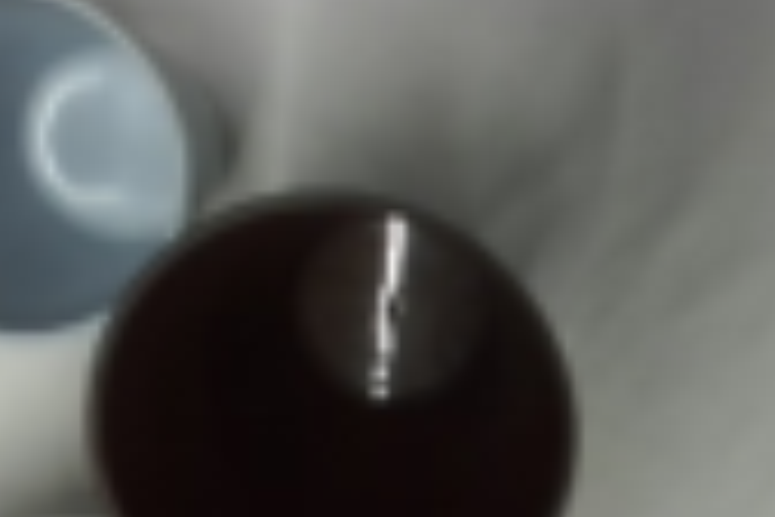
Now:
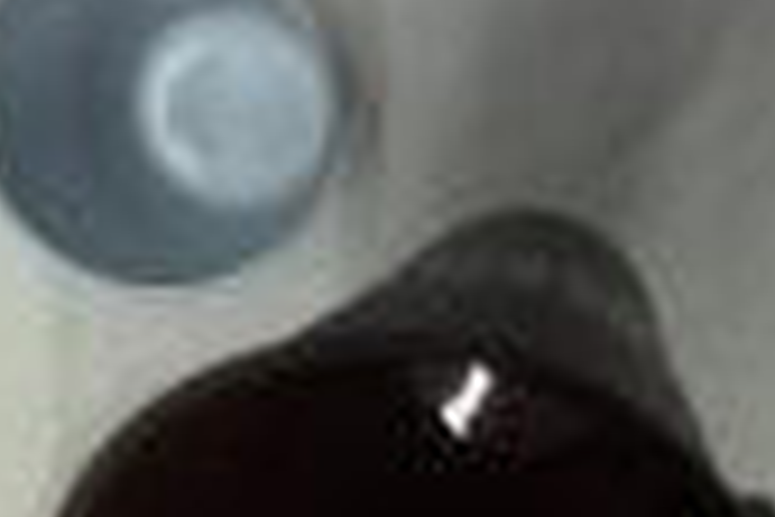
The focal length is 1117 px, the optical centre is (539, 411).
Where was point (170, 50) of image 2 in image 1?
[53, 84]
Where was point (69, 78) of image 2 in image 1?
out of view
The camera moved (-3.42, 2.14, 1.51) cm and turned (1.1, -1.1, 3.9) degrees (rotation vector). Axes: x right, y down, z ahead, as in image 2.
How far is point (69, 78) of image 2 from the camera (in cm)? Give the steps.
Same point in image 1: out of view, so can't triangulate
Depth by eye: about 27.2 cm
